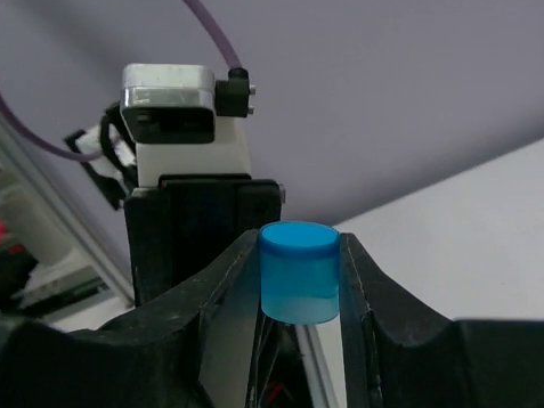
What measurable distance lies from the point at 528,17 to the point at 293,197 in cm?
52.1

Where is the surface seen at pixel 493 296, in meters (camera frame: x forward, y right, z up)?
(0.576, 0.296, -0.125)

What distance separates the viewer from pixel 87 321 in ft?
2.92

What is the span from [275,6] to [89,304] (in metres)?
0.68

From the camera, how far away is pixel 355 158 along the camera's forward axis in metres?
0.81

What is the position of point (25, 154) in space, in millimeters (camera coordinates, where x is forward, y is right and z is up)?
(712, -372, 76)

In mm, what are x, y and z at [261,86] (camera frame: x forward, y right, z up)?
(719, -16, 190)

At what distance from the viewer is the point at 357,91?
2.446 feet

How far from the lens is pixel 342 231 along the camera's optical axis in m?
0.81

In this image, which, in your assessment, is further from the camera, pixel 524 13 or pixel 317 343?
pixel 524 13

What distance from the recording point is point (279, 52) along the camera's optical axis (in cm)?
69.5

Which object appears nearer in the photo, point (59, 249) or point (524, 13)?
point (524, 13)

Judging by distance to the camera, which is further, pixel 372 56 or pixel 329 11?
pixel 372 56

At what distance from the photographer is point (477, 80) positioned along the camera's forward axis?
2.506 ft

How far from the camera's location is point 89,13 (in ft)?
2.08

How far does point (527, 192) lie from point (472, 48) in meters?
0.26

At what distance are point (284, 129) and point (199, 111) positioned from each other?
1.839 feet

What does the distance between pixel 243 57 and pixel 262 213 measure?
51.6cm

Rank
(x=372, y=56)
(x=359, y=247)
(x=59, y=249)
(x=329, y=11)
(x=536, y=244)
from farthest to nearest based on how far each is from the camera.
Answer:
(x=59, y=249) > (x=372, y=56) > (x=329, y=11) > (x=536, y=244) > (x=359, y=247)

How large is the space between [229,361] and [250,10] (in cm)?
64.2

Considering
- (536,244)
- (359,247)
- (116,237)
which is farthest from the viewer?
(116,237)

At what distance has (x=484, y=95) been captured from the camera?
0.78 m

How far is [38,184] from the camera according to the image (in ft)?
2.42
